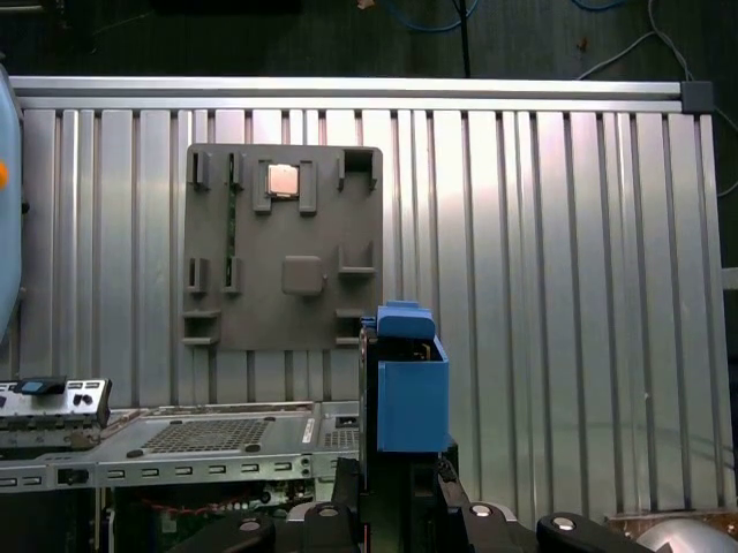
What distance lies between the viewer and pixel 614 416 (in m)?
0.500

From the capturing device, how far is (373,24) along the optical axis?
134.3 centimetres

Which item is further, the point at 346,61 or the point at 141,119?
the point at 346,61

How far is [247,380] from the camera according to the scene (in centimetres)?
47.4

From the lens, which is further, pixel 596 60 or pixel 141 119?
pixel 596 60

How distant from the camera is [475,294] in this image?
497 mm

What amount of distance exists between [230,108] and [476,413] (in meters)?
0.422

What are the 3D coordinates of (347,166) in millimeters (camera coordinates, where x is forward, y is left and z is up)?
(480, 23, 121)

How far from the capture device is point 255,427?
374 millimetres

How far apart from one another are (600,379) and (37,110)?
67.1cm

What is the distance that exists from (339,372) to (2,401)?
0.282 meters

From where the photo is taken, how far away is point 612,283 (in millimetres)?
508

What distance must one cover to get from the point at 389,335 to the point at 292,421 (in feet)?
0.967

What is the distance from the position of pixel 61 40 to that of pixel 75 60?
0.223 feet

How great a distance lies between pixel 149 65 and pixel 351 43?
581 mm

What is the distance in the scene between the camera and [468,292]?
496 millimetres

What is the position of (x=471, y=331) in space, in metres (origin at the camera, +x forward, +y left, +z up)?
(0.494, -0.110, -0.054)

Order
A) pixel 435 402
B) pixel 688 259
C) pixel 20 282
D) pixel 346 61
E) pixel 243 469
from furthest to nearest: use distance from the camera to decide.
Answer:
pixel 346 61, pixel 688 259, pixel 20 282, pixel 243 469, pixel 435 402

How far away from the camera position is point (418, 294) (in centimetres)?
49.4

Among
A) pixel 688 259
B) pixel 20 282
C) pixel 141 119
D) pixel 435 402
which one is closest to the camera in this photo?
pixel 435 402

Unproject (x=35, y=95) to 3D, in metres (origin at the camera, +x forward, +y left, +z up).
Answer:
(0.474, 0.352, 0.197)

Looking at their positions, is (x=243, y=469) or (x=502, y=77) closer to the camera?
(x=243, y=469)

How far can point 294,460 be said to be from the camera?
0.308m
